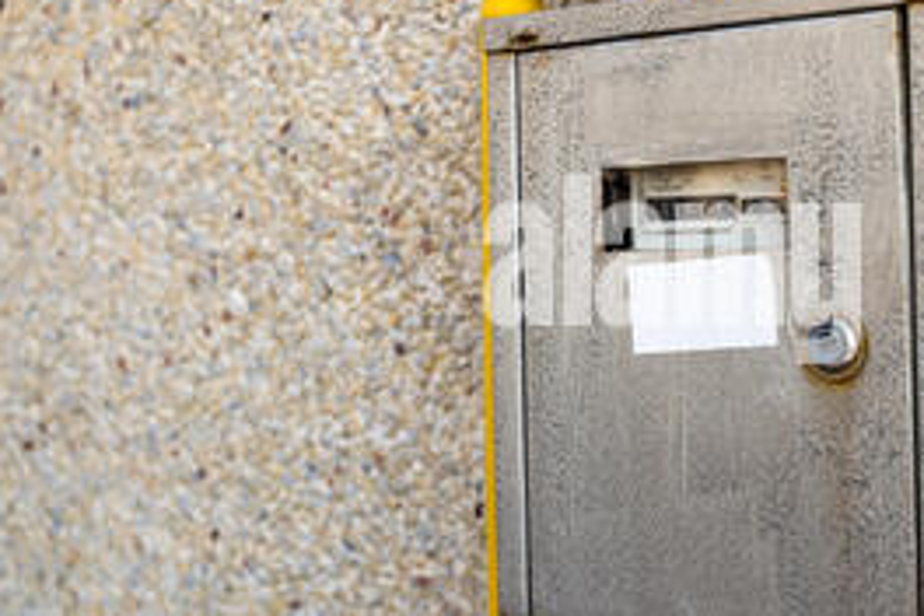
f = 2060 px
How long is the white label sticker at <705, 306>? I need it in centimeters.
7.9cm.
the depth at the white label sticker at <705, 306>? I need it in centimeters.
113.4cm.
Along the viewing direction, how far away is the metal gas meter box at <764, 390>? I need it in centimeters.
111.8cm.
